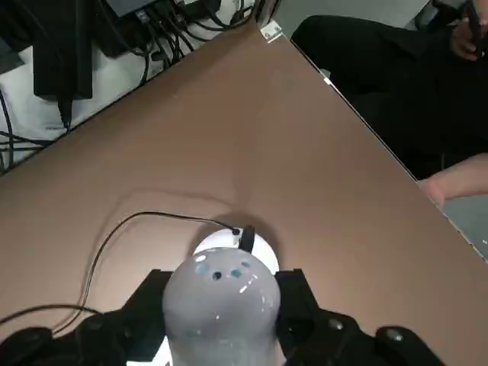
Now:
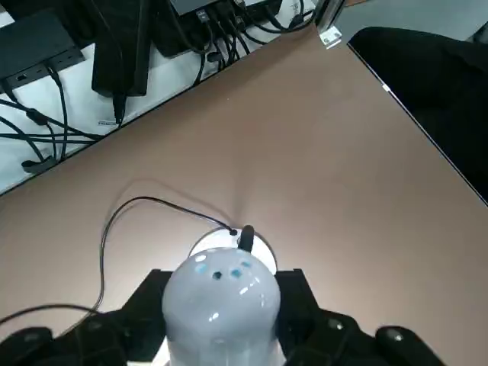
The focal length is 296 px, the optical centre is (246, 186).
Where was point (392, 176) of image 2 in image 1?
[333, 160]
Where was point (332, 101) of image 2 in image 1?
[276, 94]
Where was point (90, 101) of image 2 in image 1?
[33, 106]
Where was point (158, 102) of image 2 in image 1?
[105, 104]
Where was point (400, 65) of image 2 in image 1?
[344, 52]
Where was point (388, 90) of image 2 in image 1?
[329, 83]
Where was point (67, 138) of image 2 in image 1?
[13, 146]
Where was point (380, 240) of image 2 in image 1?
[325, 219]
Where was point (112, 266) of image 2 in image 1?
[73, 267]
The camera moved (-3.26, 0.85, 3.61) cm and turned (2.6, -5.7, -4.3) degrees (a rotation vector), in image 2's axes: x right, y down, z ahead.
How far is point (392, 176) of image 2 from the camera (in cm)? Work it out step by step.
In image 1: (333, 160)
Lens distortion: small
Without the rotation = (333, 160) rotated by (-2.6, 5.7, 4.3) degrees = (367, 181)
Shift in x = 367 - 392 = -25 px
Pixels from centre = 367 - 246 = 121 px
Depth = (focal length * move right - pixels from centre * move ahead) / shift = (296 * (-3.26) - 121 * 3.61) / (-25) = (-964.96 - 436.81) / (-25) = -1401.77 / (-25) = 56.1 cm
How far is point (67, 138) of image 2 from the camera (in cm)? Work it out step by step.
In image 1: (13, 146)
Lens distortion: small
Without the rotation = (13, 146) rotated by (-2.6, 5.7, 4.3) degrees = (61, 147)
Shift in y = 147 - 138 = 9 px, too small to triangulate
Depth ~ 47.6 cm
